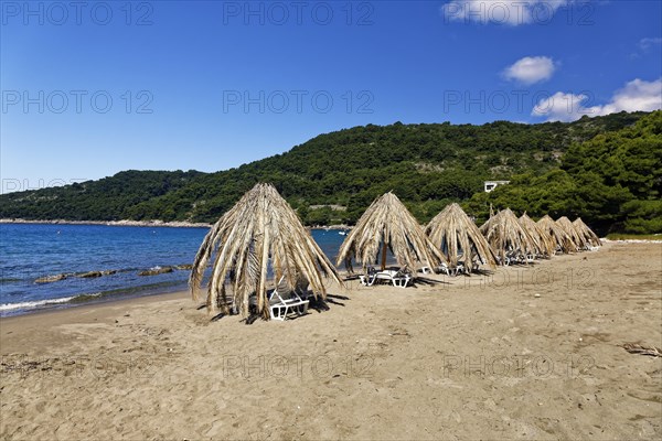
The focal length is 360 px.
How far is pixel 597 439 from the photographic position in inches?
157

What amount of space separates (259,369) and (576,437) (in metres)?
4.45

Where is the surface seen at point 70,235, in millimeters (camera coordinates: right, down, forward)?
(-46741, 2668, 65188)

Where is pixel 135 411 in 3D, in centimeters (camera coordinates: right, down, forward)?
(-265, 259, 492)

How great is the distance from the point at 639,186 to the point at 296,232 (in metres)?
34.8

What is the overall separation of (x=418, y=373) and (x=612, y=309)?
621 centimetres

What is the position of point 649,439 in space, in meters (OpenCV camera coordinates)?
(3.47, 2.39, 3.97)

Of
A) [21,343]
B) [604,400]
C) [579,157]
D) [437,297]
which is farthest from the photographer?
[579,157]

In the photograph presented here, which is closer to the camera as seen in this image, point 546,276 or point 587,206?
point 546,276

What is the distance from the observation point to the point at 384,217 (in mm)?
12836

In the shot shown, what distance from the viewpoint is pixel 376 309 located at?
10203 mm

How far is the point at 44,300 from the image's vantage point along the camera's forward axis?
14531mm

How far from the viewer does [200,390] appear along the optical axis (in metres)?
5.44

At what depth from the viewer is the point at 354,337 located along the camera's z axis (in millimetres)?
7672

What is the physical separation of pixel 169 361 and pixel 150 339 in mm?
1801

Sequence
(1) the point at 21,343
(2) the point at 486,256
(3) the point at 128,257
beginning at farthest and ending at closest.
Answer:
(3) the point at 128,257 → (2) the point at 486,256 → (1) the point at 21,343

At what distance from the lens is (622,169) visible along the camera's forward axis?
31.3 meters

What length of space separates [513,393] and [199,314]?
8.17 m

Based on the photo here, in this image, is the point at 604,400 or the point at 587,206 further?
the point at 587,206

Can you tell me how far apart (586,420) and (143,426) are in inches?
213

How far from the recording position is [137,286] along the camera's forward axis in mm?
17922

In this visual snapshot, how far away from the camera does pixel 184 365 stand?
652cm

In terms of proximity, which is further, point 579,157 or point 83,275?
point 579,157
